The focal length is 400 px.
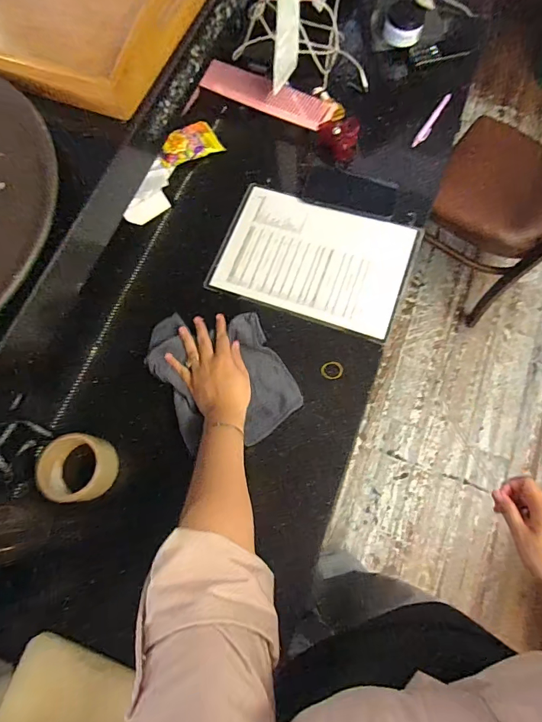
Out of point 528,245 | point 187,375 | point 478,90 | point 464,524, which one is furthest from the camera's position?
point 478,90

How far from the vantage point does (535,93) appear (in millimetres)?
1825

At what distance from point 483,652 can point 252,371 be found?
1.951ft

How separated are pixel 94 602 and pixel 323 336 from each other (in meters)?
0.553

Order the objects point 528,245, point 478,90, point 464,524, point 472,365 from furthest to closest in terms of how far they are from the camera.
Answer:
point 478,90
point 472,365
point 464,524
point 528,245

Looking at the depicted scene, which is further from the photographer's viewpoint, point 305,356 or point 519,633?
point 519,633

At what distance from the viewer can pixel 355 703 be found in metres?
0.240

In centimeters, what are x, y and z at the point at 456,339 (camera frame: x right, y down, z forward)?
(71.6, -8.4, 152.5)

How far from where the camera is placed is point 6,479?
58.8 centimetres

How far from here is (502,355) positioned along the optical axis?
151.1cm

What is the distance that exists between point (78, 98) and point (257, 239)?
0.355m

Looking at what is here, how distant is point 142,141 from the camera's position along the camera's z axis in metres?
0.407

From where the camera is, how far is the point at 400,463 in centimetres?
139.8

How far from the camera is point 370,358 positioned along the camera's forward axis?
620 mm

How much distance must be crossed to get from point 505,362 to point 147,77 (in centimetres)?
153.5

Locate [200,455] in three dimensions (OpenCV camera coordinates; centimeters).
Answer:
(-8.6, 11.6, 48.2)

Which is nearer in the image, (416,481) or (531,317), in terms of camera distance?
(416,481)

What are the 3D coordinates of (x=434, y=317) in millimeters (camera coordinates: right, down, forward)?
(649, -171, 1568)

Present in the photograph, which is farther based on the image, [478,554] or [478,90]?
[478,90]

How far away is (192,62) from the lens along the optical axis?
1.404ft

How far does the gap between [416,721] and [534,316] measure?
65.79 inches

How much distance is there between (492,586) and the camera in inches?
49.34

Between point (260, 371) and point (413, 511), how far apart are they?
3.380ft
